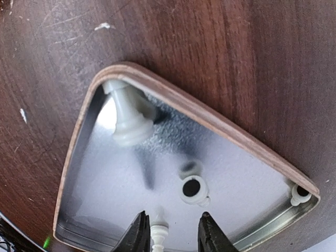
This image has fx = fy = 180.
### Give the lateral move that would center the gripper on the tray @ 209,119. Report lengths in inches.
right by 0.5 inches

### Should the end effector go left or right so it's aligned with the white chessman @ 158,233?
left

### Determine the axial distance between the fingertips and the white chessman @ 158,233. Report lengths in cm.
approx. 1.1 centimetres

